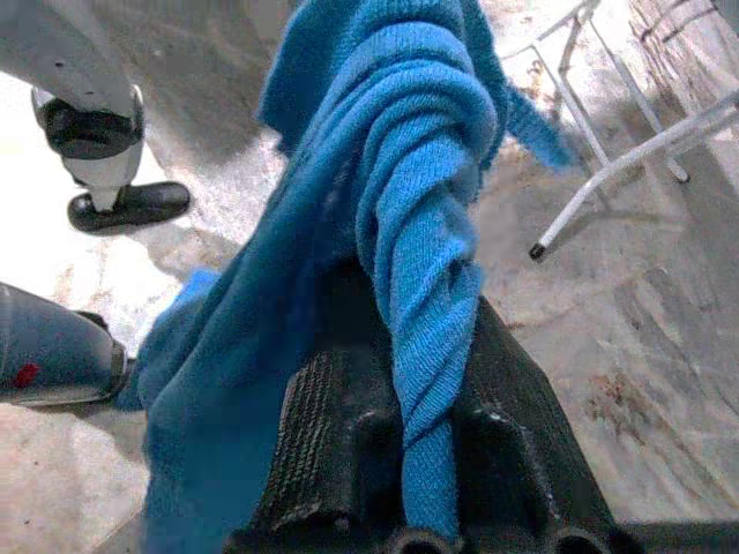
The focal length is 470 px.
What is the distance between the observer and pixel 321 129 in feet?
0.27

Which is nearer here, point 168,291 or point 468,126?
point 468,126

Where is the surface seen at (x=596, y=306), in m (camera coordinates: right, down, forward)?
(0.504, 0.079, 1.037)

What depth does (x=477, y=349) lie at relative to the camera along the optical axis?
6.2 cm

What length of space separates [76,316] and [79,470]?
433 millimetres

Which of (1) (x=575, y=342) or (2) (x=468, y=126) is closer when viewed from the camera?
(2) (x=468, y=126)

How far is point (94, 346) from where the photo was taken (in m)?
0.38

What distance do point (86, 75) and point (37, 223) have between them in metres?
0.48

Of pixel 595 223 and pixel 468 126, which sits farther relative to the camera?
pixel 595 223

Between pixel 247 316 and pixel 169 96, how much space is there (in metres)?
0.91

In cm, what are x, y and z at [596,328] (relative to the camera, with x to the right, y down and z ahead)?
(49.7, 12.6, 102.2)

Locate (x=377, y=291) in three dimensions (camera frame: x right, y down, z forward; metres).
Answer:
(0.001, 0.003, 0.068)

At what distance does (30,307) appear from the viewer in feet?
0.98

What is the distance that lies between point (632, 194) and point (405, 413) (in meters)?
1.29

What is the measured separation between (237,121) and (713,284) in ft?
3.89

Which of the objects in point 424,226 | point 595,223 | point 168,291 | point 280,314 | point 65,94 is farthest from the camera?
point 595,223

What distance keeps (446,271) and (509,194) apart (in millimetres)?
1041

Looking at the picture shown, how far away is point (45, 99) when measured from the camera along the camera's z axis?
0.40 meters

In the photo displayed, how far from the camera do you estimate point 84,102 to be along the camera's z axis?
0.40 metres

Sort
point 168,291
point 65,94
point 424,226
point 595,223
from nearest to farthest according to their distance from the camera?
point 424,226 → point 65,94 → point 168,291 → point 595,223

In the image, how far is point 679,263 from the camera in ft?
3.77

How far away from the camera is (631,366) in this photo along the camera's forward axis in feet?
3.36

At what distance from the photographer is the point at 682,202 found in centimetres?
120.9
